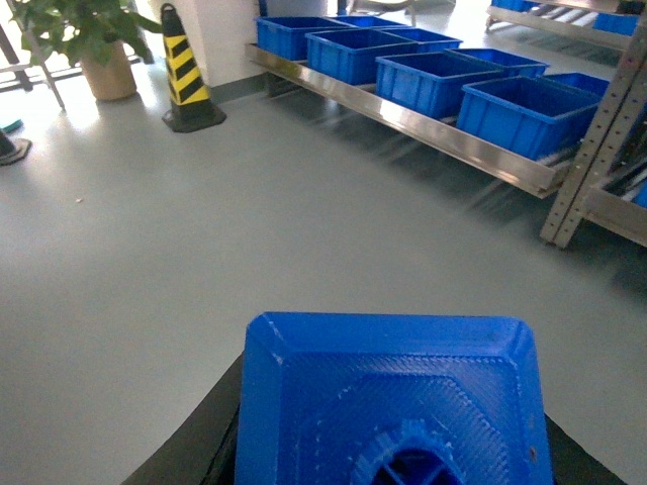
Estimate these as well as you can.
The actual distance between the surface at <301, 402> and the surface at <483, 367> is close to 0.03 metres.
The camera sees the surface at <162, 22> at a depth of 2.02 metres.
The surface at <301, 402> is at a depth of 0.06 metres.
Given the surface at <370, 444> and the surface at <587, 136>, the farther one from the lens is the surface at <587, 136>.
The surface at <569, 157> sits 1.49 metres from the camera.
